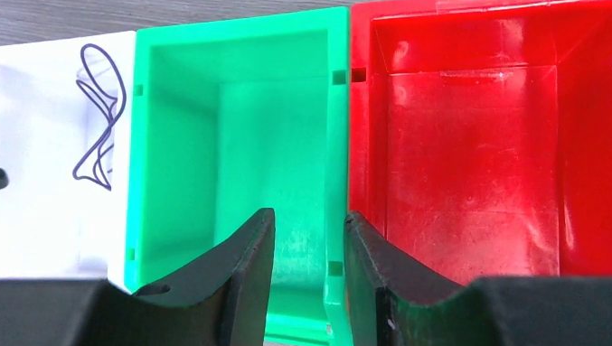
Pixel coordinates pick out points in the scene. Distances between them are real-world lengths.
Q1. How far is point <193, 73> away from point <240, 92>? Round it.
A1. The 3D distance between point <193, 73> and point <240, 92> comes to 4 centimeters.

Q2. What's the camera's distance to point <304, 70>? Round it.
A2. The image puts point <304, 70> at a depth of 25 centimeters.

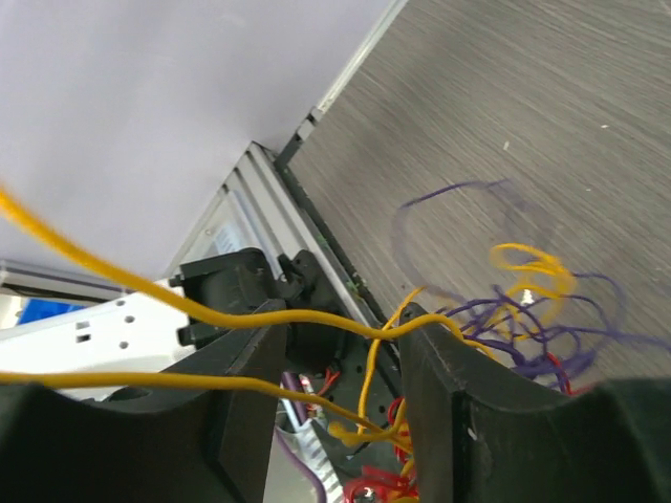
Q3. How far is point <285, 451> away from point <8, 39>? Round it.
A3. The 3D distance between point <285, 451> and point <8, 39> comes to 47 centimeters.

Q4. What's the camera's distance to point <79, 99>? Round it.
A4. The image puts point <79, 99> at a depth of 49 centimeters.

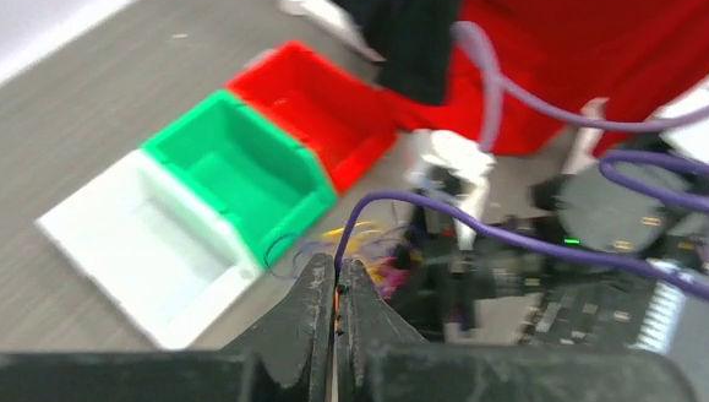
Q5. How far is point <705, 152> away from point <421, 34>? Round it.
A5. The 3D distance between point <705, 152> and point <421, 34> comes to 25 centimeters.

Q6. What's the camera's distance to point <14, 10>? Round it.
A6. The image puts point <14, 10> at a depth of 66 centimeters.

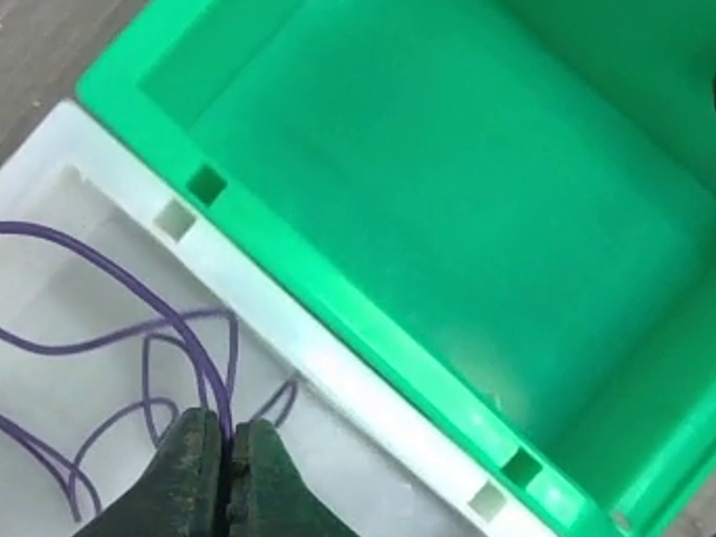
Q7. How far is point <272, 293> away from point <646, 67>? Round it.
A7. The 3D distance between point <272, 293> and point <646, 67> comes to 13 centimeters.

Q8. What's the camera's distance to point <479, 105>? Round it.
A8. The image puts point <479, 105> at a depth of 27 centimeters.

